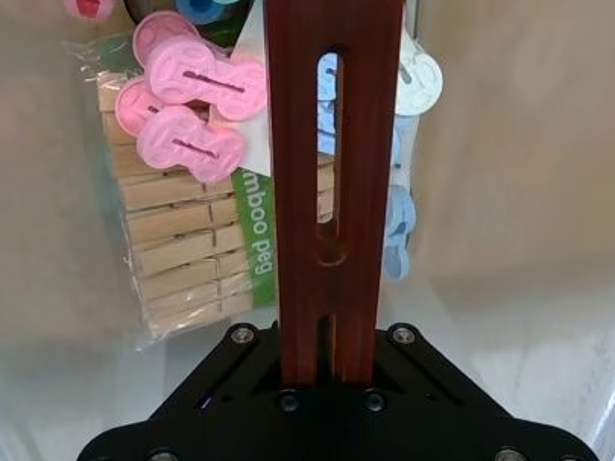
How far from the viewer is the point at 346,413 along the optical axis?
123mm

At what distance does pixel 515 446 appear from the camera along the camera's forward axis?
117mm

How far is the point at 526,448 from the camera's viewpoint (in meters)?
0.117

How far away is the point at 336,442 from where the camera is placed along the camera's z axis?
117mm

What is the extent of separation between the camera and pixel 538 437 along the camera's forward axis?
0.119 meters

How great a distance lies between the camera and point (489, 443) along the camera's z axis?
11.7cm

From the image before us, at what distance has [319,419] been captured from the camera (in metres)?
0.121

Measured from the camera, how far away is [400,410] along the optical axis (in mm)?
124
